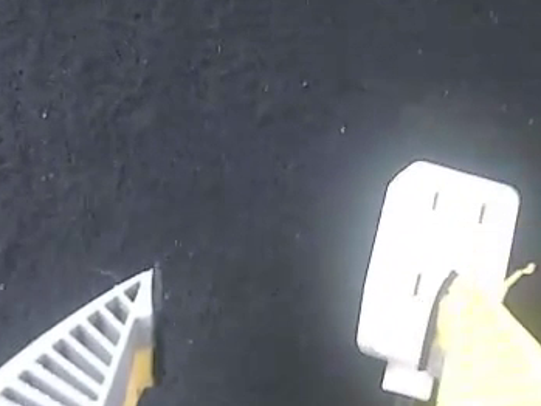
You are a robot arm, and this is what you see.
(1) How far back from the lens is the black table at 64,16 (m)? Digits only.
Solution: 0.198
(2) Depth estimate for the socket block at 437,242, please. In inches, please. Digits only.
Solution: 6.9
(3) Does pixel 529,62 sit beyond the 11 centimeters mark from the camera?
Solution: Yes
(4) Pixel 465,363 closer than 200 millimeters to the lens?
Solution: Yes
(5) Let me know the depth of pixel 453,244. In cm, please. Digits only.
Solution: 17.4
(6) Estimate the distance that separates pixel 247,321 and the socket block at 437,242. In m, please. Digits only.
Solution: 0.052
